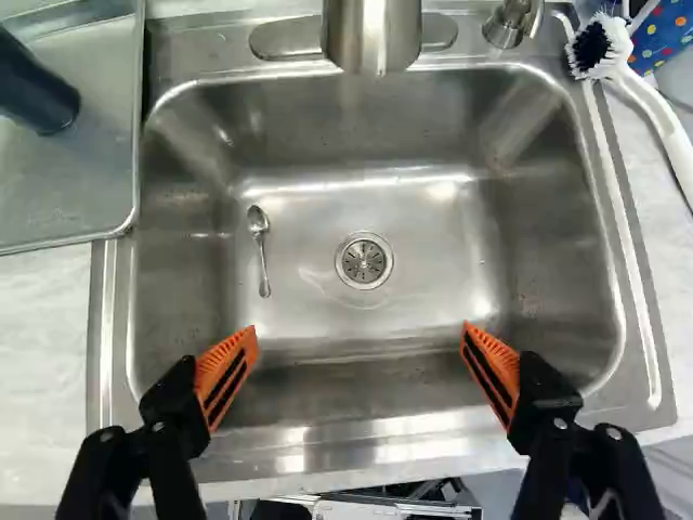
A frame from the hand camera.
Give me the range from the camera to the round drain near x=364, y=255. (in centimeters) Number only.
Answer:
51.2
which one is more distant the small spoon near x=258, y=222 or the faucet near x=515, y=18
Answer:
small spoon
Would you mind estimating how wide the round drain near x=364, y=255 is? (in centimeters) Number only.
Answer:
11.1
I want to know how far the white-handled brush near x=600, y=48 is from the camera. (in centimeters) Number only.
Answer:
28.4
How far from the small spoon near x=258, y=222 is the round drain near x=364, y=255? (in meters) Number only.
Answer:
0.211
